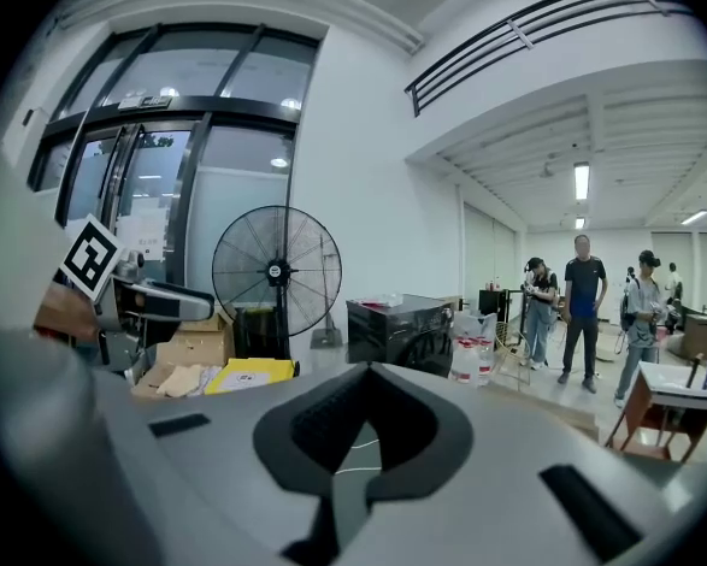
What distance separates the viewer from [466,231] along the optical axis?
2.844m

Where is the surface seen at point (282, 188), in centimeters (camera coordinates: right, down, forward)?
(-71.2, -91.8, 161.4)

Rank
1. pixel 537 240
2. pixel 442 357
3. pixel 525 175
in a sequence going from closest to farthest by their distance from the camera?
pixel 442 357
pixel 525 175
pixel 537 240

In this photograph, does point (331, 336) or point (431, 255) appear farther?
point (431, 255)

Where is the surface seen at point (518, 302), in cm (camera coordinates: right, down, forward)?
(328.3, 44.3, 282.0)

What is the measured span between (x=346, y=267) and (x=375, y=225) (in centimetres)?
52.4

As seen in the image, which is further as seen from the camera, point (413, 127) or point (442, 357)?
point (413, 127)

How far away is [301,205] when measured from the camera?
4.560 ft

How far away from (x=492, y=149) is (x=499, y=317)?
2.645 meters

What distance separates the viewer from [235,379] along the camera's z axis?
2.475 feet

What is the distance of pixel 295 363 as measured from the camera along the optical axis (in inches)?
40.07

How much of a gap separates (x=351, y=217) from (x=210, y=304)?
5.105 feet

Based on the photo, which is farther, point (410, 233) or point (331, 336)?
point (410, 233)

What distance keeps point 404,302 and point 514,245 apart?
5.710 m

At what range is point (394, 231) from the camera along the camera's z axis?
1844 millimetres

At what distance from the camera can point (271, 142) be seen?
1.503m

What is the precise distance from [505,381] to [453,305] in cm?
171.3

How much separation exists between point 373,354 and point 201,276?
1546 millimetres

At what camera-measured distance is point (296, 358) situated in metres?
1.449

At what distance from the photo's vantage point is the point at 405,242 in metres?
1.922

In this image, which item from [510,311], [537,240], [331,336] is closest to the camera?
[331,336]

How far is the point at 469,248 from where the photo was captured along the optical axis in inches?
113.30

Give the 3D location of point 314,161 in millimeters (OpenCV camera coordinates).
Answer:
(-355, -1054, 1401)
